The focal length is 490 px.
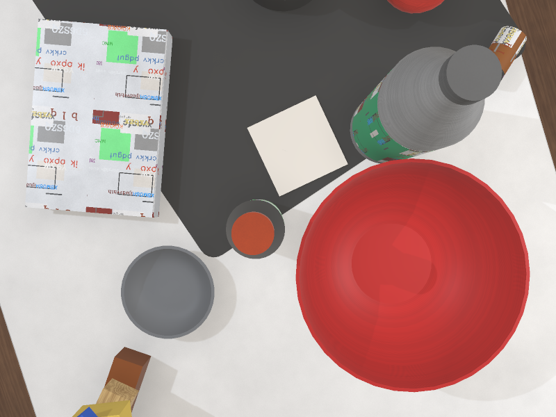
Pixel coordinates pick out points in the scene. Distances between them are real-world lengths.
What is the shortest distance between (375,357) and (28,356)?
0.340 meters

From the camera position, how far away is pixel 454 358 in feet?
1.420

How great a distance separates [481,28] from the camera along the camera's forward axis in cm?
48.0

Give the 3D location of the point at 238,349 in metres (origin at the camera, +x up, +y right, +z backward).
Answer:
(-0.140, -0.039, -0.488)

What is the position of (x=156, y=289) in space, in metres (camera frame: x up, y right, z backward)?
(-0.080, -0.120, -0.482)

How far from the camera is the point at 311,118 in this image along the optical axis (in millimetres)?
480

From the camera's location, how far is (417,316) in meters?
0.477

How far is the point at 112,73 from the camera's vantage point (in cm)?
45.8

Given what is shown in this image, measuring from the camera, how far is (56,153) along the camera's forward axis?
1.508 ft

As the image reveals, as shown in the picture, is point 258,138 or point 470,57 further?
point 258,138

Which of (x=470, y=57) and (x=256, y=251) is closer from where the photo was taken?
(x=470, y=57)

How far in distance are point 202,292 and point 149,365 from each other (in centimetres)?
9.3

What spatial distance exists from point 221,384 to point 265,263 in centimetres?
12.9

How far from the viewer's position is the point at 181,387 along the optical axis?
48.8 cm

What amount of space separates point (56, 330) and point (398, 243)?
1.148 ft

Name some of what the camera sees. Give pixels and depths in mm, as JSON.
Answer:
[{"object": "bottle", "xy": [255, 229], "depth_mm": 341}, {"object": "bowl", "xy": [412, 275], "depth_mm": 482}, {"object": "tile", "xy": [297, 146], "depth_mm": 480}]

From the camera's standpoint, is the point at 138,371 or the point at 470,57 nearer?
the point at 470,57

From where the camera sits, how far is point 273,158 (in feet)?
1.577
